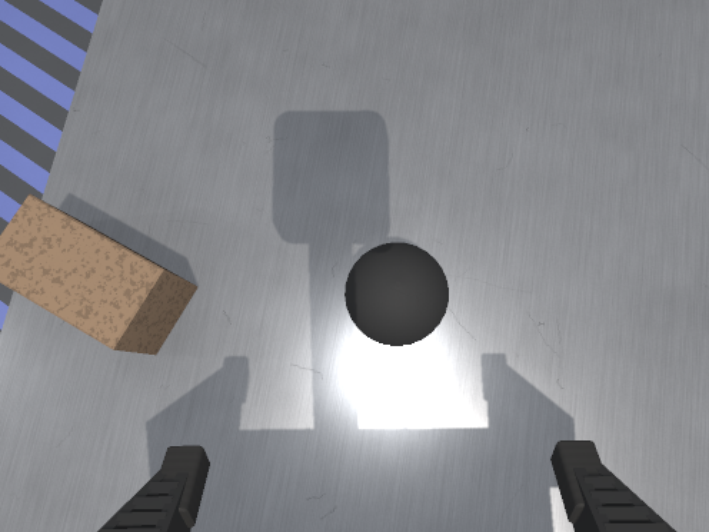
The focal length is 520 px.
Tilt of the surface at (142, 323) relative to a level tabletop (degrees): 90 deg
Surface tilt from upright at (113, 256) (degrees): 90 deg
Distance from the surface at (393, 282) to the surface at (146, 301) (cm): 9.0 cm
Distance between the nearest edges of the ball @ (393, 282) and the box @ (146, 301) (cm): 6.5 cm
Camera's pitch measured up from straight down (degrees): 13 deg
